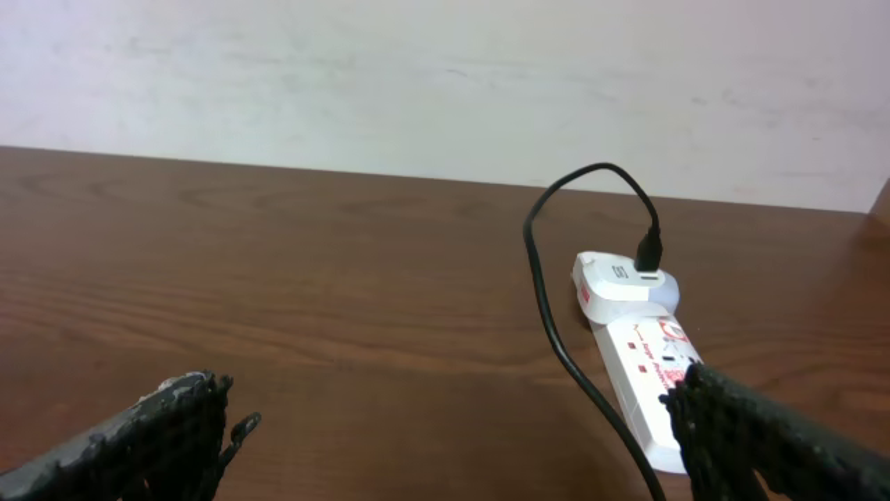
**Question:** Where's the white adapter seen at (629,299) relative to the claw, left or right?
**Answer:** right

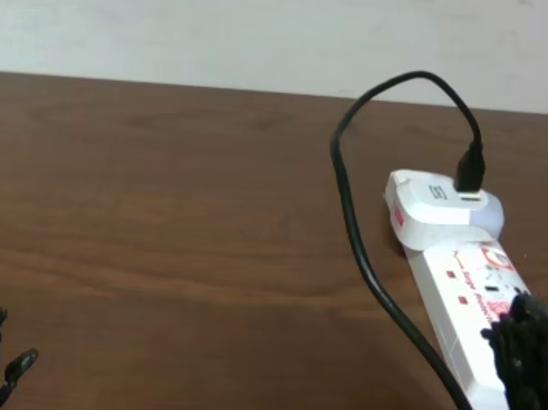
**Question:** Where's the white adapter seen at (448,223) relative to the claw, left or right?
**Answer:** right

